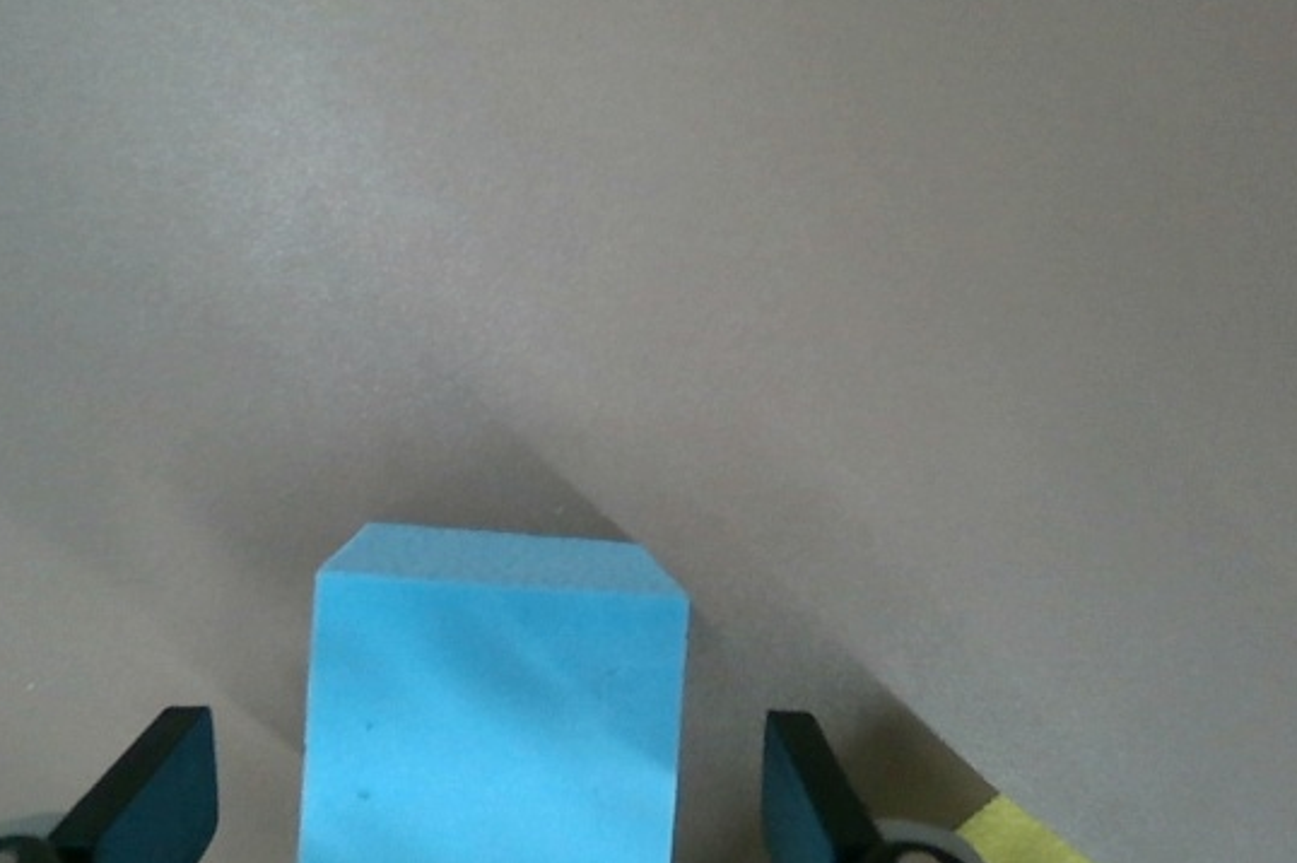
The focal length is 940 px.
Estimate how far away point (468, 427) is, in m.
0.20
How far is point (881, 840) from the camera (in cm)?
11.6
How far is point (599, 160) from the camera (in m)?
0.20
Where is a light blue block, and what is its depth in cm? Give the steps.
Position in the image: (495, 673)
Edge pixels: (307, 735), (675, 760)
Apparent span = √((675 − 307)² + (760 − 735)²) = 369 px
Actual span ≈ 5.9 cm
Distance = focal length × actual span ÷ apparent span = 940 × 5.9 ÷ 369 = 15.0 cm
